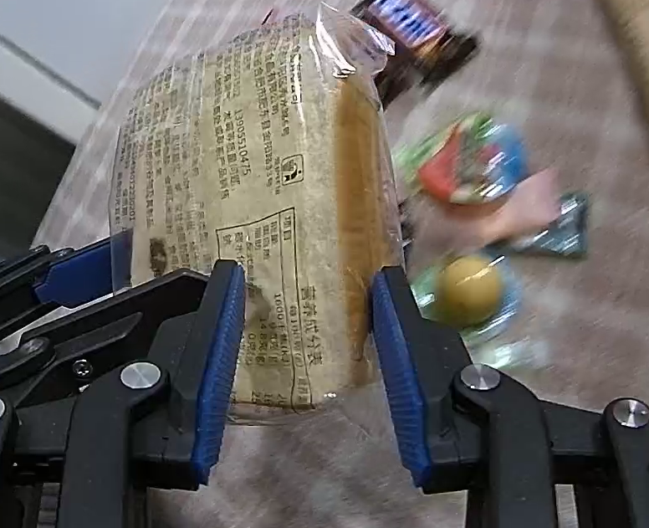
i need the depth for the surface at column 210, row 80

13.7 centimetres.

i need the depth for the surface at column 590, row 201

18.9 centimetres.

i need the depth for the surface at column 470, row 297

18.8 centimetres.

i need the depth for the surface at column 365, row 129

13.0 centimetres.

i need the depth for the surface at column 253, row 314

12.0 centimetres.

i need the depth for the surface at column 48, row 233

39.0 centimetres.

